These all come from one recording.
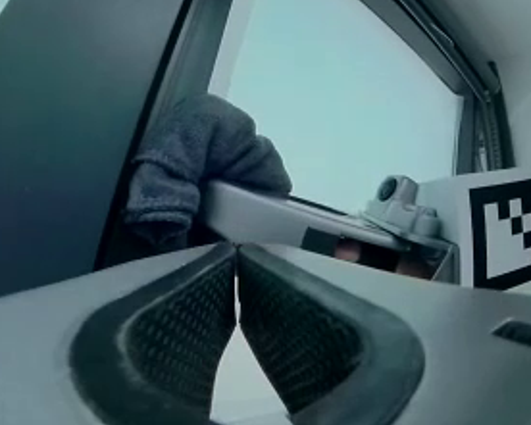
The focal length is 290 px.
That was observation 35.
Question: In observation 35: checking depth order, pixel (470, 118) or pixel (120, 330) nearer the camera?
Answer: pixel (120, 330)

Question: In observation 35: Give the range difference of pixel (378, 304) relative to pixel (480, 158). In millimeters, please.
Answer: -607 millimeters

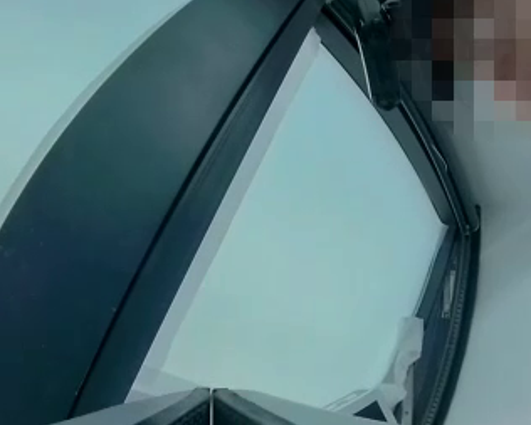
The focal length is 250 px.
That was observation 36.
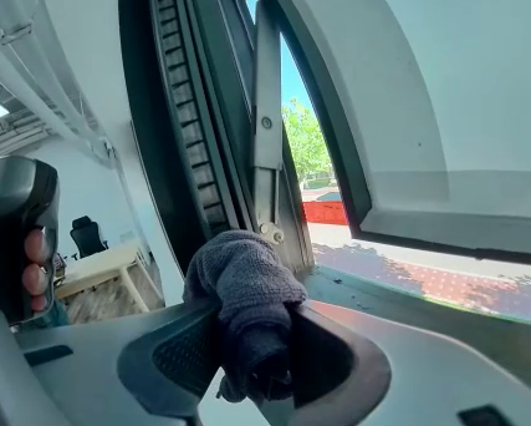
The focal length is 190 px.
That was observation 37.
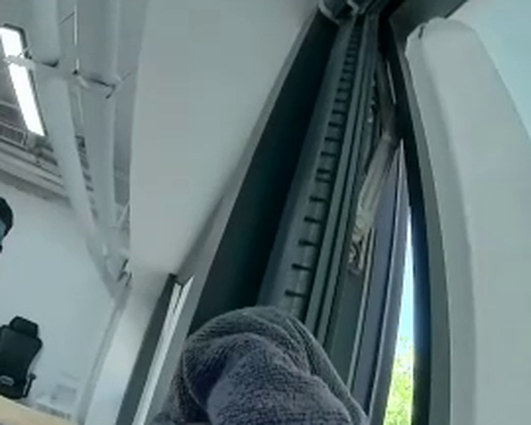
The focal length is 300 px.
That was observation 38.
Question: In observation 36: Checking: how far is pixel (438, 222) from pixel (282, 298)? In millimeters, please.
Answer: 684 millimeters

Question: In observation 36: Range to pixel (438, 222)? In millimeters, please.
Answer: 826 millimeters

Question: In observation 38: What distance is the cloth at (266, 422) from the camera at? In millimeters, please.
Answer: 71 millimeters

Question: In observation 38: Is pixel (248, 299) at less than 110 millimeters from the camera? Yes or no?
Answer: no

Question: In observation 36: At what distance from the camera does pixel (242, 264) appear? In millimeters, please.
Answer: 409 millimeters

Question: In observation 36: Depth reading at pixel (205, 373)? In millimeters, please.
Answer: 357 millimeters

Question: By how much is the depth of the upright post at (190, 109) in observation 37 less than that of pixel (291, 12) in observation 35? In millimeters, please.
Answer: 224 millimeters

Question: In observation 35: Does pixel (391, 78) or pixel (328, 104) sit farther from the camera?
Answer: pixel (391, 78)

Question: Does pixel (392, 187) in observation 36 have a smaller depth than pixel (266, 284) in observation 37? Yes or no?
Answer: no

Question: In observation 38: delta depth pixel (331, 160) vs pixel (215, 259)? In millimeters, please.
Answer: 38 millimeters

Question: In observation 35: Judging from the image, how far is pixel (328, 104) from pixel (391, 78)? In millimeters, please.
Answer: 198 millimeters

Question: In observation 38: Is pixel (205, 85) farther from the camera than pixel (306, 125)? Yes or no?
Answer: yes

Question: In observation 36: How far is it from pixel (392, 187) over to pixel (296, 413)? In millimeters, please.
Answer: 676 millimeters

